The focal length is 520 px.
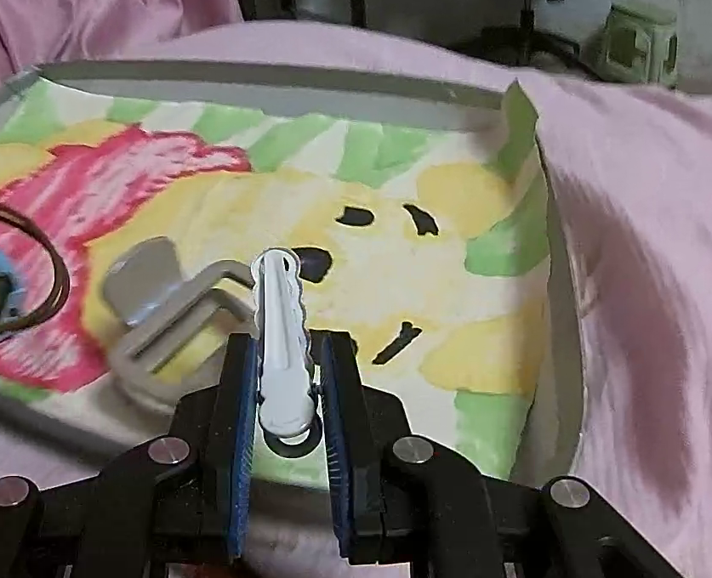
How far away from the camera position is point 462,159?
0.938ft

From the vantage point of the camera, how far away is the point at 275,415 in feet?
0.344

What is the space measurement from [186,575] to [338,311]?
115mm

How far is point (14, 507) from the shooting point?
0.058 metres

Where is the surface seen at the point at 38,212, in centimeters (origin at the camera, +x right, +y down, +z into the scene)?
(-16.9, -3.8, 24.2)

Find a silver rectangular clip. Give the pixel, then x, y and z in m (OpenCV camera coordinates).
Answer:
(175, 315), at (-0.058, 0.010, 0.163)

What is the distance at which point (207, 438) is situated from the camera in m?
0.081

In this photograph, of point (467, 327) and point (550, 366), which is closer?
point (550, 366)

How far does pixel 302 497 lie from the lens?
0.434 ft

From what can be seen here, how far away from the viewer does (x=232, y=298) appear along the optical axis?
0.187 metres

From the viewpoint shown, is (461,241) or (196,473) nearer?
(196,473)

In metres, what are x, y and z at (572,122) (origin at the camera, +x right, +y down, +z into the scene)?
(0.175, -0.124, 0.375)

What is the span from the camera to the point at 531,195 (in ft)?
0.775

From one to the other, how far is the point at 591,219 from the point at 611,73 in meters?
1.772

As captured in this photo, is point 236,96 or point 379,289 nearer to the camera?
point 379,289

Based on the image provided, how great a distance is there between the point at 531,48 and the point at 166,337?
5.689 ft

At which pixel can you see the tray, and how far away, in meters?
(277,82), 0.311 meters

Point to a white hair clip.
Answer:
(283, 324)

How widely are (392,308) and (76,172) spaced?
0.196m

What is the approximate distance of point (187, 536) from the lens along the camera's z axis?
0.212 ft

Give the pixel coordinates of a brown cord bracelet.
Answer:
[39, 273]
